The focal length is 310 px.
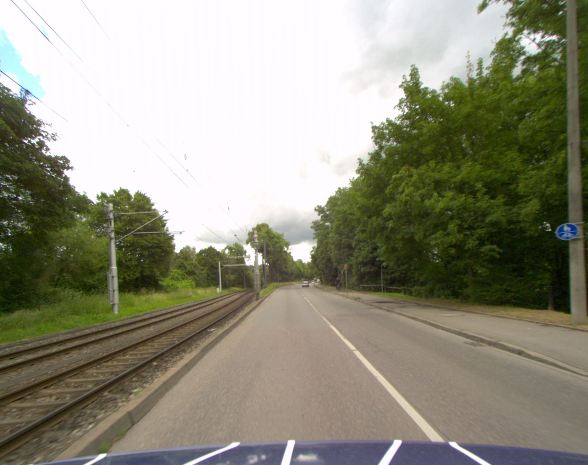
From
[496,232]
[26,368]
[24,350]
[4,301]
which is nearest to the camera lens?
[26,368]

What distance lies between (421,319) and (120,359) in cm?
1062

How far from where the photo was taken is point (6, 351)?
31.6 feet

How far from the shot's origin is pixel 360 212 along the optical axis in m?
18.1

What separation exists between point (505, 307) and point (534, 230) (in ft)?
11.3

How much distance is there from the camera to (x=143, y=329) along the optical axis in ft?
45.6

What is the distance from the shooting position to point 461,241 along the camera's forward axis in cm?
1250

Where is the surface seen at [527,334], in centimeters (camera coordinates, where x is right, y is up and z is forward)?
(635, -276, 823)

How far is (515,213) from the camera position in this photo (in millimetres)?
13614

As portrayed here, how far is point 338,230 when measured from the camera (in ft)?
142

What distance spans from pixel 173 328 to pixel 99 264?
677 inches

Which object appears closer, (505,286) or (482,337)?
(482,337)

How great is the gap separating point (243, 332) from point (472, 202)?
1048 centimetres

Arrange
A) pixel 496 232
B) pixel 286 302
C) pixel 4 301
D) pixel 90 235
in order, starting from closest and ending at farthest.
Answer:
pixel 496 232, pixel 4 301, pixel 286 302, pixel 90 235

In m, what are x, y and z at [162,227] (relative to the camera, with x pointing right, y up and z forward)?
(-15.45, 0.45, 37.52)

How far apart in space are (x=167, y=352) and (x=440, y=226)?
483 inches

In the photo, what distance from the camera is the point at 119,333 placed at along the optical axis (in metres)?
14.3

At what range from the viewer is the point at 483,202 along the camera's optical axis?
41.0 feet

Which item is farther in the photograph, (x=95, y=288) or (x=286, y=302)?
(x=95, y=288)

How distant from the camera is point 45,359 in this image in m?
8.87

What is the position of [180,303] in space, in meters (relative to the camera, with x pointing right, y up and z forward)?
(-11.62, -7.29, 31.58)

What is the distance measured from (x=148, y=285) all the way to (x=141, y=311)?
20.4 m

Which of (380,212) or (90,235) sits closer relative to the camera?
(380,212)
